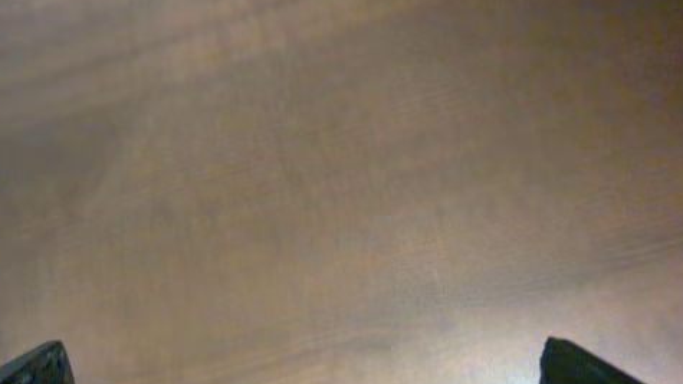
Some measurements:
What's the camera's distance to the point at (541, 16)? 43.9 cm
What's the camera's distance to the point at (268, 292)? 36.9 cm
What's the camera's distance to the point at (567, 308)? 37.9 cm
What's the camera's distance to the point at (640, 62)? 43.3 cm
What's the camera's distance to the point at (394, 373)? 36.1 cm
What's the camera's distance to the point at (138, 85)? 40.3 cm
